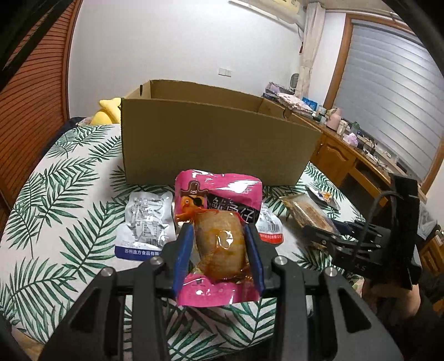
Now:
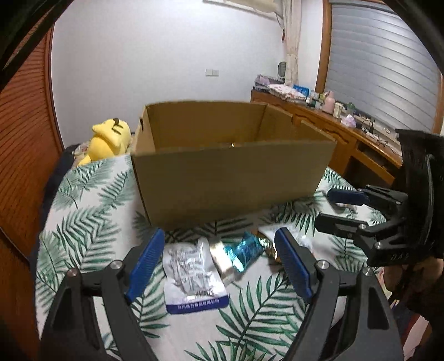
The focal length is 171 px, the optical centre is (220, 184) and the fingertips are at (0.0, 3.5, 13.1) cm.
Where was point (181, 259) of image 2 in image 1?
[141, 205]
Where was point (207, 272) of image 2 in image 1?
[163, 223]
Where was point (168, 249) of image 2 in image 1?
[134, 197]
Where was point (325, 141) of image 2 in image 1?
[309, 128]
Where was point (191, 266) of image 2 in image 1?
[149, 212]
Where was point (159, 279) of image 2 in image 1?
[117, 223]
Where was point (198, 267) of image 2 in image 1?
[156, 215]
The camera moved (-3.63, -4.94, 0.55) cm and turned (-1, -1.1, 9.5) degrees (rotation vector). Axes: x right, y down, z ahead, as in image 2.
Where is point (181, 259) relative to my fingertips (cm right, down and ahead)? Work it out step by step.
In image 1: (141, 205)
Lens distortion: too large to triangulate
Depth by eye ≈ 17.5 cm
Right of the camera ≈ -4.4 cm
Down from the camera ≈ 8.4 cm
Offset = (right, down, depth) - fingertips = (-4.4, 8.4, 17.5) - (0.0, 3.5, 13.1) = (-4.4, 4.9, 4.4) cm
If I closed now, would that point be between the fingertips? no
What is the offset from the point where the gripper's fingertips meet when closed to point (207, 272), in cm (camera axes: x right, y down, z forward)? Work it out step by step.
In image 1: (163, 223)
Lens distortion: too large to triangulate
Depth by eye ≈ 17.2 cm
Right of the camera ≈ -1.5 cm
Down from the camera ≈ 9.8 cm
Offset = (right, down, depth) - fingertips = (-1.5, 9.8, 17.2) - (0.0, 3.5, 13.1) = (-1.5, 6.3, 4.1) cm
If I closed now, would that point be between the fingertips? no
